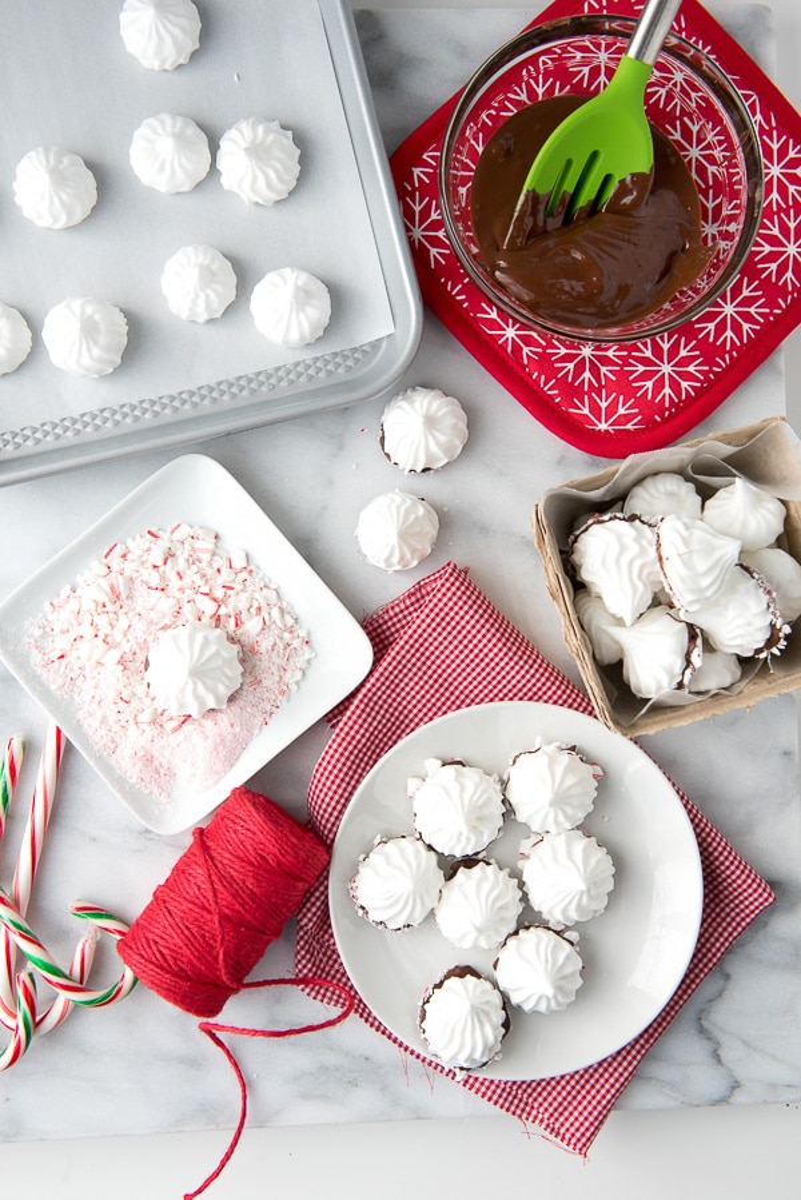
Operator: What's the range from the camera to the glass mixing bowl @ 669,108? Answer in a sentence.
Robot: It's about 74.2 centimetres away.
Operator: For this image, is the crushed peppermint candy less than 200 centimetres away from the camera? Answer yes or no.
Robot: yes
Operator: The white round plate @ 606,943 is how far from the camera? Tell me briefly.
Robot: 75.8 centimetres, roughly.
Operator: Quick one: depth of the red gingham napkin @ 429,686? Answer in a sentence.
Robot: It's about 75.8 centimetres away.
Operator: distance camera the point at 46,42
Tell me briefly.
Robot: Estimated at 72.6 centimetres.
Operator: Estimate how far the melted chocolate in bowl @ 594,243 lies from the white round plate @ 606,943 in the physical scene. Answer in a sentence.
Robot: It comes to 34.1 centimetres.
Operator: does the melted chocolate in bowl @ 594,243 exceed 30 centimetres in distance from the camera
Answer yes or no.
Robot: yes
Operator: what's the real distance the glass mixing bowl @ 669,108 to the red gingham napkin @ 429,686
Tell me briefly.
Robot: Just about 30.6 centimetres.
